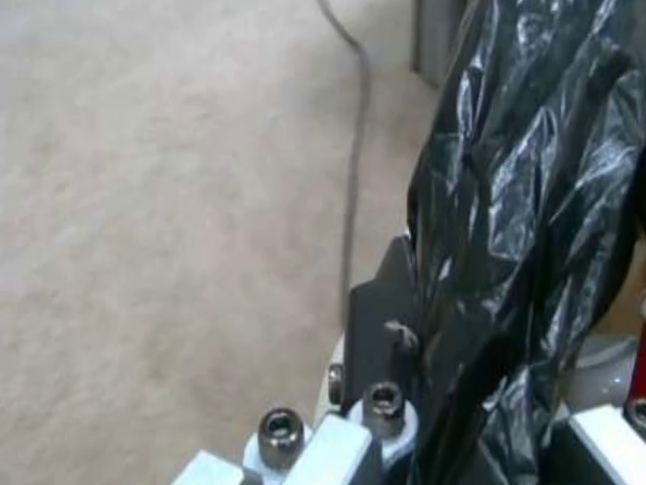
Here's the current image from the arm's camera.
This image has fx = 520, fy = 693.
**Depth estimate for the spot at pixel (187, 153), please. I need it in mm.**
Approximately 797 millimeters.

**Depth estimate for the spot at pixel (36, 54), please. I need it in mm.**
Approximately 982 millimeters.

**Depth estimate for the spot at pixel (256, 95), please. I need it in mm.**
Approximately 884 millimeters.

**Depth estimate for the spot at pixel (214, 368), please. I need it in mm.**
Approximately 577 millimeters.

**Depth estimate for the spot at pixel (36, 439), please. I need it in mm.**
Approximately 533 millimeters.

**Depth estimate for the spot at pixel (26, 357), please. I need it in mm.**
Approximately 590 millimeters.

